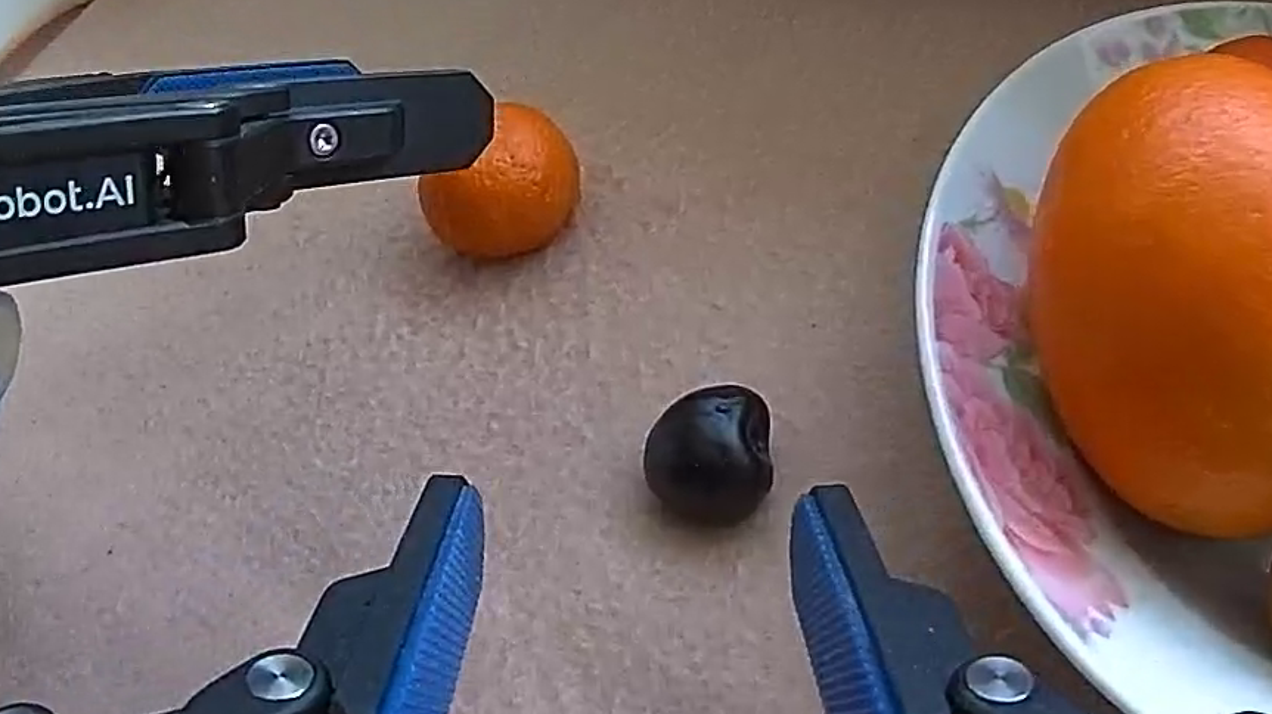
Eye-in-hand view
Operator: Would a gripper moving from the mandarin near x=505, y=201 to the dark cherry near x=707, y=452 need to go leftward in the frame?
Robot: No
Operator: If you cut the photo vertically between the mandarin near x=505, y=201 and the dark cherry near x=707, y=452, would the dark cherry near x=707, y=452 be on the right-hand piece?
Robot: Yes
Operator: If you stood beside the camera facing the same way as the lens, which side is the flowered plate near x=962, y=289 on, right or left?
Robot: Right
